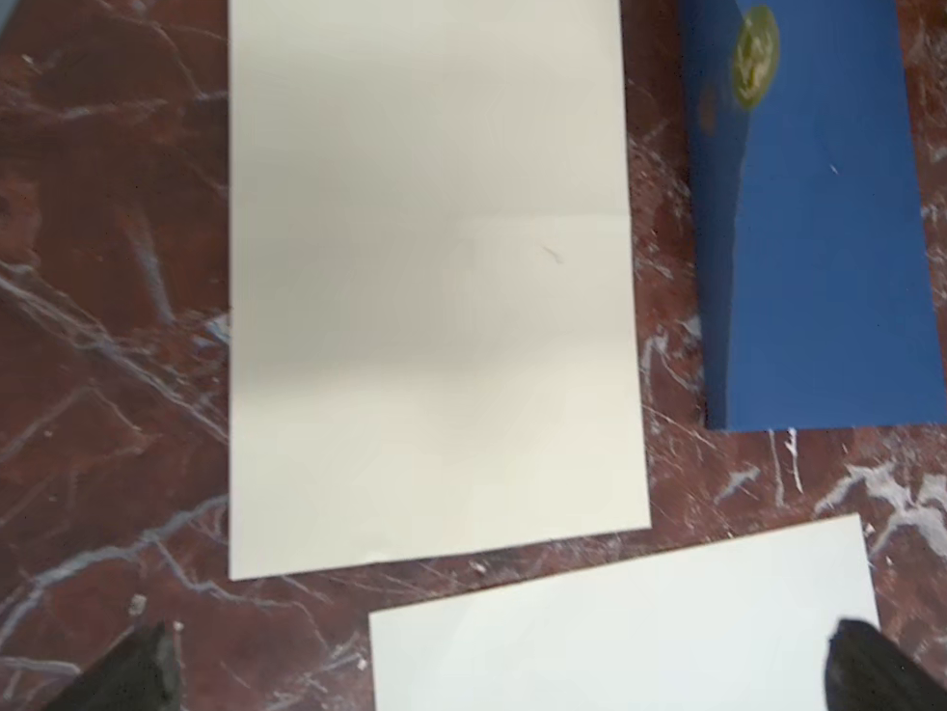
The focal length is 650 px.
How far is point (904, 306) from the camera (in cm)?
27.1
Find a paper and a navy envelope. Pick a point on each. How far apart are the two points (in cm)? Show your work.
Paper: at (437, 423), depth ~ 21.9 cm
Navy envelope: at (816, 302), depth ~ 26.2 cm
Difference across the image ~ 15.3 cm
Depth difference = 26.2 - 21.9 = 4.3 cm
Distance = sqrt(difference across the image**2 + depth difference**2) = sqrt(15.3**2 + 4.3**2) = 15.9 cm
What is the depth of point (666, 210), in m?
0.253
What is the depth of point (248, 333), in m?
0.208
